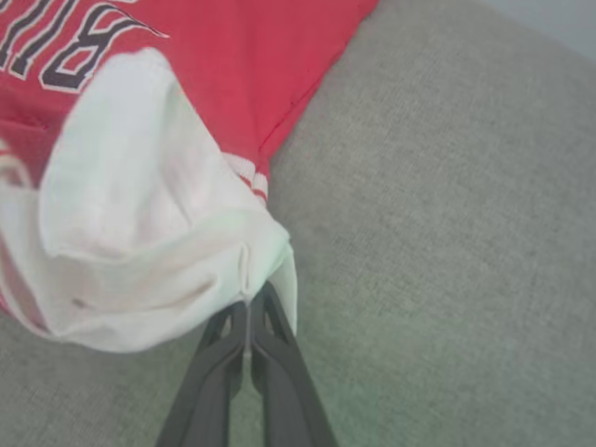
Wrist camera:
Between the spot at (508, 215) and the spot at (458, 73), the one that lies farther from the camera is the spot at (458, 73).
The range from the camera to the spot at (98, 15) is 166 mm.
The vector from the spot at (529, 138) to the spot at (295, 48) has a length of 140 mm.
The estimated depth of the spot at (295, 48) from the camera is 187 mm.
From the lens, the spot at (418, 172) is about 185 mm away.
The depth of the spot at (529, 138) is 215 mm.
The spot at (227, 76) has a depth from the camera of 167 mm.
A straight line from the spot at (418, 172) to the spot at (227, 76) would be 105 mm long.
